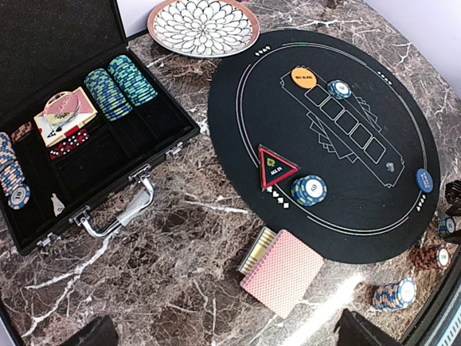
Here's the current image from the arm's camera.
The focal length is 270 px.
Input: Suppose the black case at 37,45 gets flicked horizontally so it crosses the whole picture before leaving. Does it go right or left?
Output: right
Input: Suppose the black case at 37,45 gets flicked horizontally so it leaves the picture as soon as possible. Does it go right or left?
Output: left
